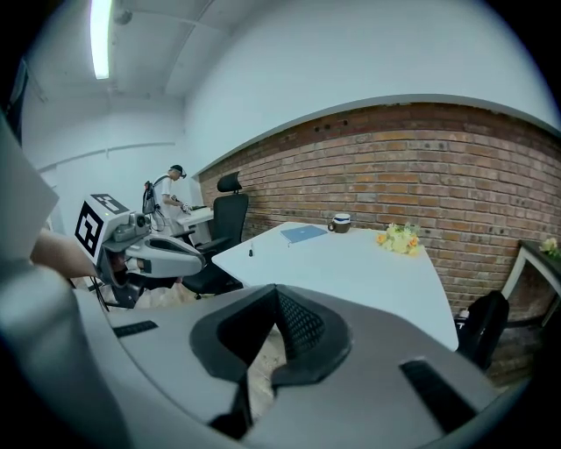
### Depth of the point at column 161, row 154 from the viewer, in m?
1.800 m

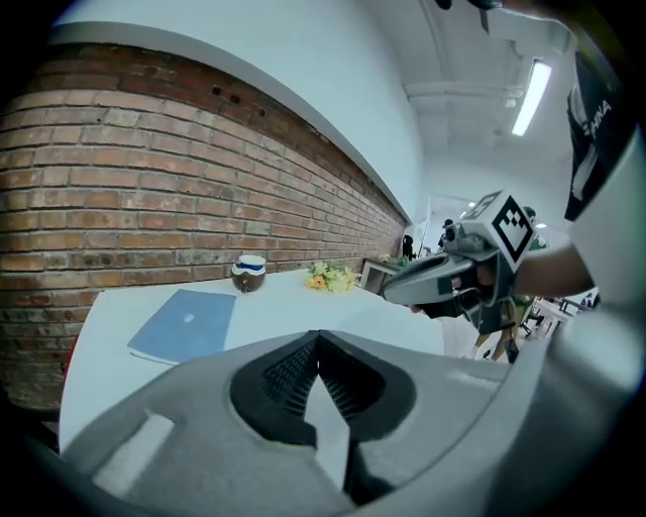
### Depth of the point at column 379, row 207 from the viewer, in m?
1.511 m

